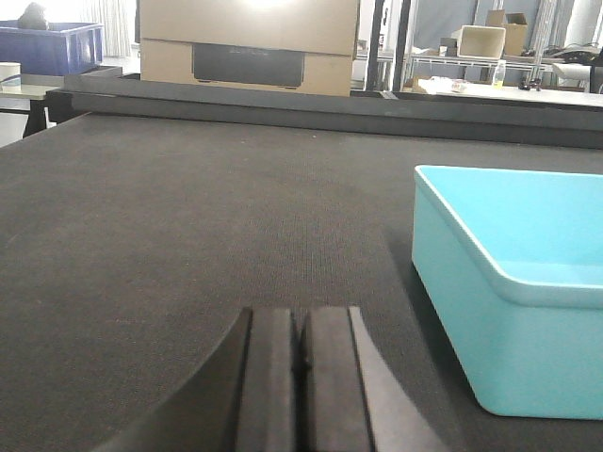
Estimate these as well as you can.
range to the dark blue bin at (61, 48) - 1498 millimetres
the surface at (305, 305) range from camera - 384 millimetres
measured depth of the surface at (325, 174) - 718 millimetres
